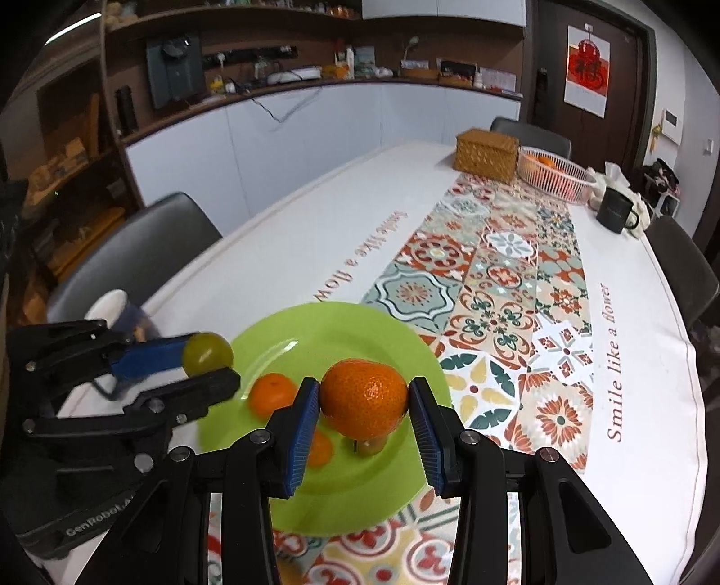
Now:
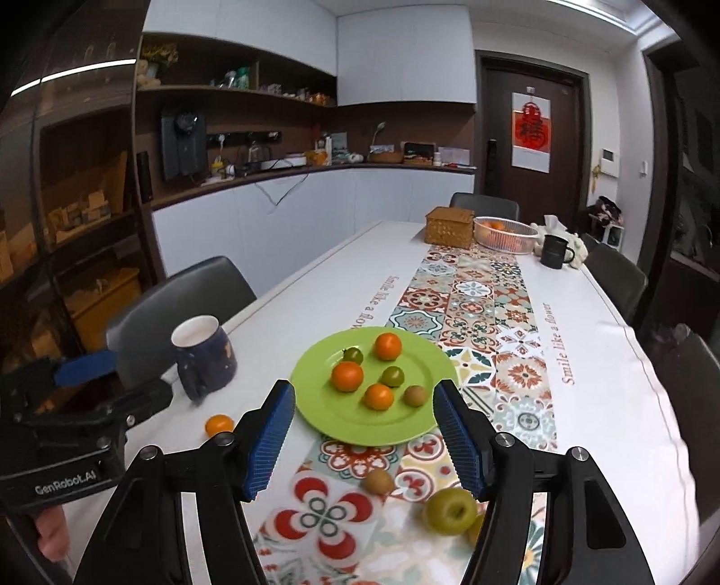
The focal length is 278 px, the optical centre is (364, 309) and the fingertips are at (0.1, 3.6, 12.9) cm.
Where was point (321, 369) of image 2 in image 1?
[249, 372]
